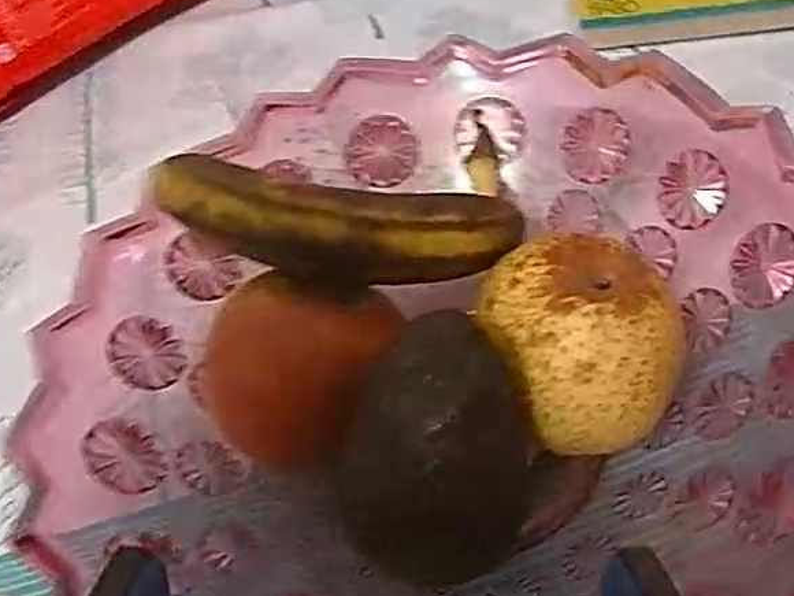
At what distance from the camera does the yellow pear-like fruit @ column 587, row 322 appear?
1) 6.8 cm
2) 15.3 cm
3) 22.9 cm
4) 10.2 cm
3
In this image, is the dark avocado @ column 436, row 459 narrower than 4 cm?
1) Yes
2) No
2
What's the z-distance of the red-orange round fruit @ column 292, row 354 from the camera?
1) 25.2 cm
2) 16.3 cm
1
